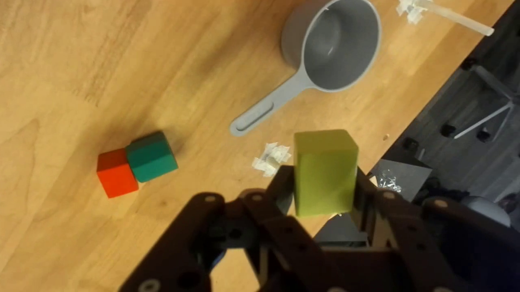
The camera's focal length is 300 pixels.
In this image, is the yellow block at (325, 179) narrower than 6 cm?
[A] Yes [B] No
[A] Yes
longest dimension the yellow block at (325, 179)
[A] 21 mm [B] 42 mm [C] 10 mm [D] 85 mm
[B] 42 mm
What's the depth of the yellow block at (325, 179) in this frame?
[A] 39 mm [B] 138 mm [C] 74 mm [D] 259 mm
[B] 138 mm
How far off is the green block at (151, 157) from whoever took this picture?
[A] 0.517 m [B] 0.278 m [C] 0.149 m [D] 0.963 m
[B] 0.278 m
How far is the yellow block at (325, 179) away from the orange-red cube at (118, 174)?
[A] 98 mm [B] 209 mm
[B] 209 mm
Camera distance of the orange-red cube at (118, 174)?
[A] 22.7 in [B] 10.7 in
[B] 10.7 in
